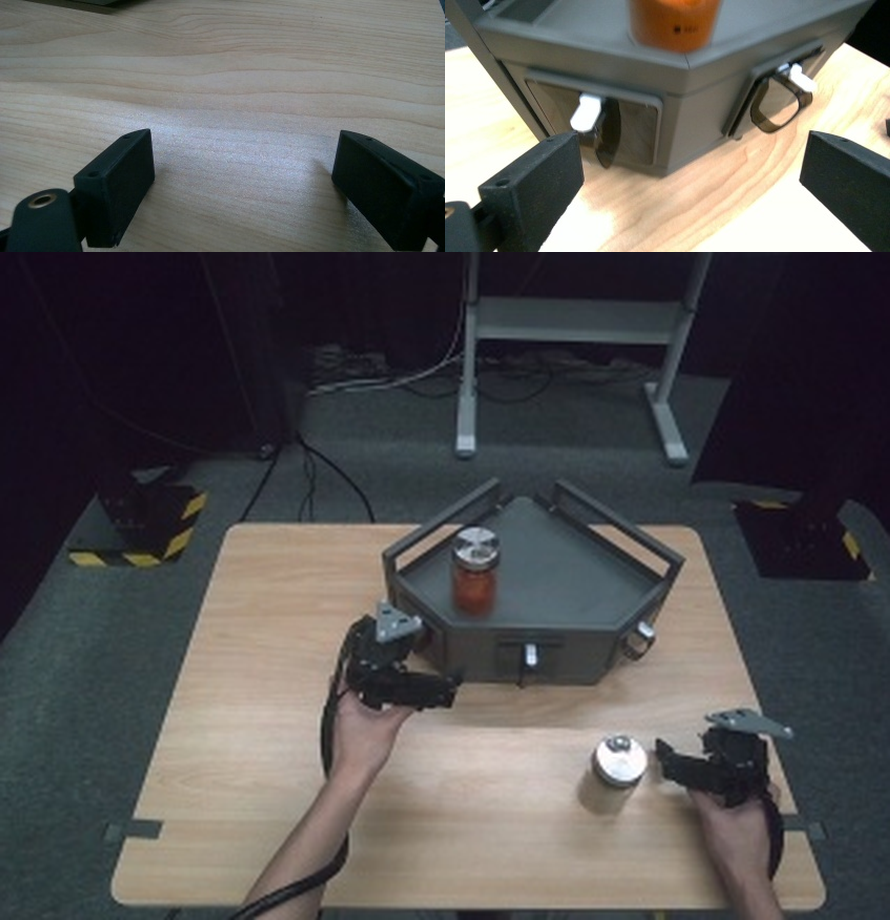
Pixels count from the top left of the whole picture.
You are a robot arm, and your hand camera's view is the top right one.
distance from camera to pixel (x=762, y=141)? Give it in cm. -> Around 28.5 centimetres
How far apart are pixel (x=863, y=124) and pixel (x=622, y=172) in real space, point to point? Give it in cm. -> Around 34.0 centimetres
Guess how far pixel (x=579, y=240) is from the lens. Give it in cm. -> Around 19.7 centimetres
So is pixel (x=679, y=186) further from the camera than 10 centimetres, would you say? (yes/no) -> Yes
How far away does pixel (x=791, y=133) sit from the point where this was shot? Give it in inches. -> Around 11.7 inches
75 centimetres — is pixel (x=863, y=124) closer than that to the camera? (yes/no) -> Yes
